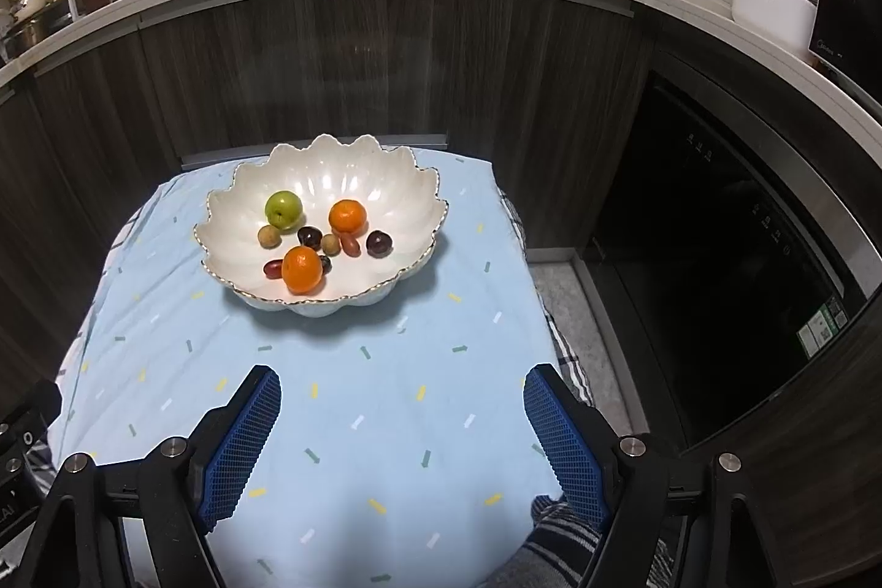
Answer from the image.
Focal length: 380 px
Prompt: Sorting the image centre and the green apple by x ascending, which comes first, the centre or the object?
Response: the object

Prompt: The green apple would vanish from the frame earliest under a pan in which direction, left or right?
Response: right

